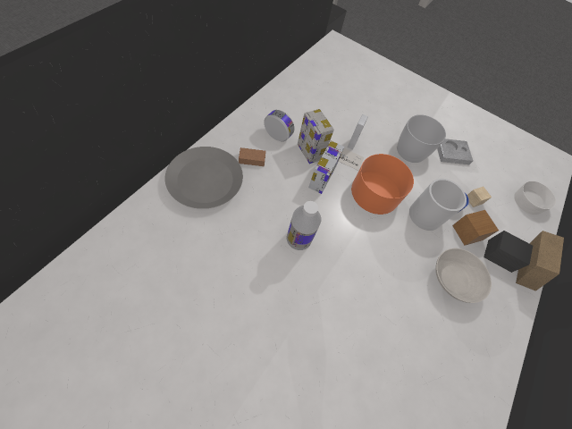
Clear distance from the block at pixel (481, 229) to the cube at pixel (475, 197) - 4.8 cm
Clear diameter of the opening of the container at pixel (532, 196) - 9.1 cm
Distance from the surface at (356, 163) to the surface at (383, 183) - 9.8 cm
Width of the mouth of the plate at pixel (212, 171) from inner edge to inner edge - 18.9 cm
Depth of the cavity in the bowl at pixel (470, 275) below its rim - 3.6 cm
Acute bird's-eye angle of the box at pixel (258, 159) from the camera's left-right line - 3°
